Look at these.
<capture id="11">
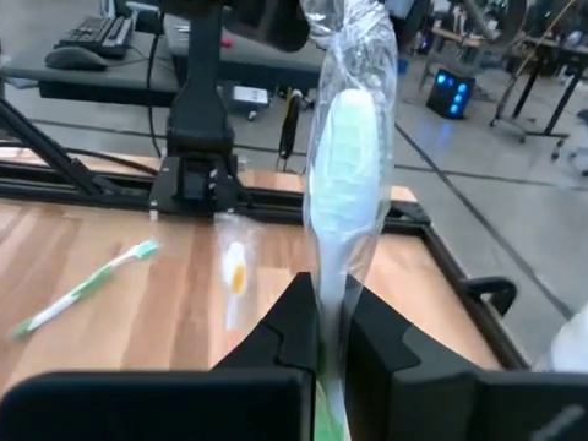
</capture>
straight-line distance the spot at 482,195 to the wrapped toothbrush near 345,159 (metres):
3.44
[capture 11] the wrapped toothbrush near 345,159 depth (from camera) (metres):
0.08
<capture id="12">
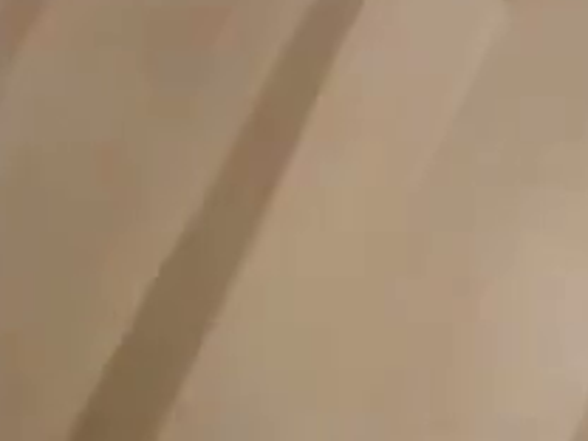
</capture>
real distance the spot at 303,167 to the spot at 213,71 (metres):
0.03
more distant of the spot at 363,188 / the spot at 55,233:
spot at 363,188
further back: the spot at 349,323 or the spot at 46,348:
spot at 349,323
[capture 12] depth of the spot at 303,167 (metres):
0.20
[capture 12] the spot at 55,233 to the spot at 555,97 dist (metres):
0.13
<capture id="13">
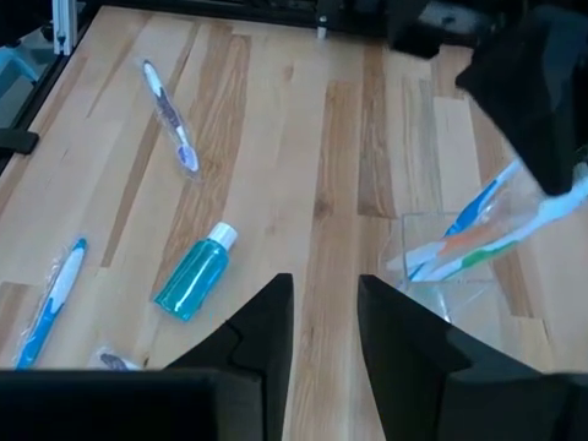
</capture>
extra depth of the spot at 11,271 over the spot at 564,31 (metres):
0.18
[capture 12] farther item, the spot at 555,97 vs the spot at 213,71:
spot at 555,97
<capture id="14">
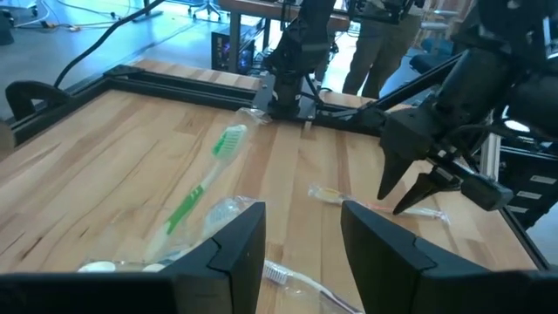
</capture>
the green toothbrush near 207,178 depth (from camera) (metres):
0.23
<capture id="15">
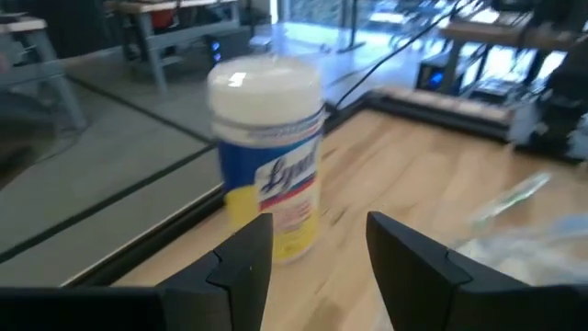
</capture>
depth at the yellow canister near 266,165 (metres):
0.27
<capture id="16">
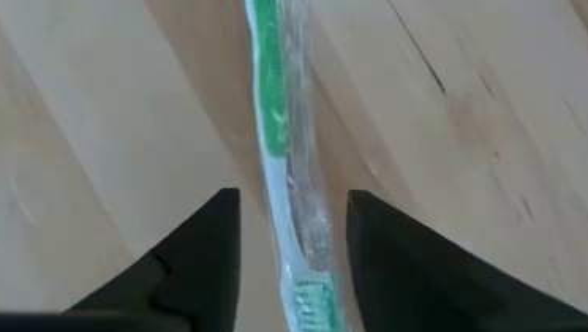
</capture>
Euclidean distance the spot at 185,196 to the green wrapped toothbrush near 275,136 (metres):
0.04
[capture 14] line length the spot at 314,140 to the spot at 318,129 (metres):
0.04
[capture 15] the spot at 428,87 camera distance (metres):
2.32
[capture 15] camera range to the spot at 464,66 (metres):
2.40
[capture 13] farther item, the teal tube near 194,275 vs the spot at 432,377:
teal tube near 194,275
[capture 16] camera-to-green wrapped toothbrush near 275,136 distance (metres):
0.16
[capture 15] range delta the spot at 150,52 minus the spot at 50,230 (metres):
1.58
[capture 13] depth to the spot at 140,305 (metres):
0.34
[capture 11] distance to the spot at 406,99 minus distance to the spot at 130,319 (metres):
4.86
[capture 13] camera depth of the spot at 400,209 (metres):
0.41
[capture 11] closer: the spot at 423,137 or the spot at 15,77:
spot at 15,77
